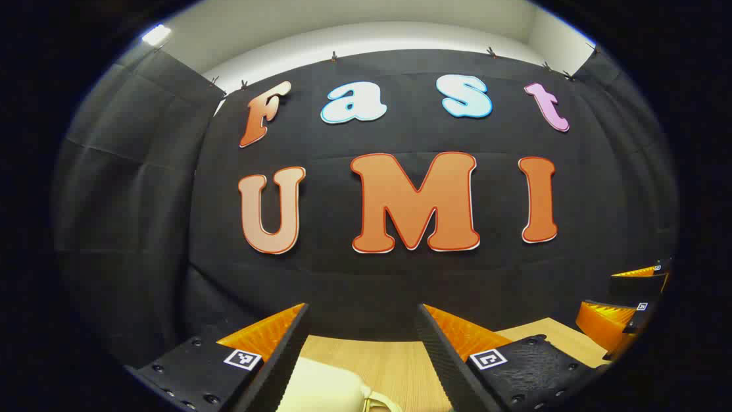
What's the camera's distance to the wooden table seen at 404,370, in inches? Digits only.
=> 16.3
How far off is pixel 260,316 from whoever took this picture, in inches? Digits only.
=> 26.1
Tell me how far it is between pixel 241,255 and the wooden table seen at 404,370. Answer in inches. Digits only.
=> 28.5
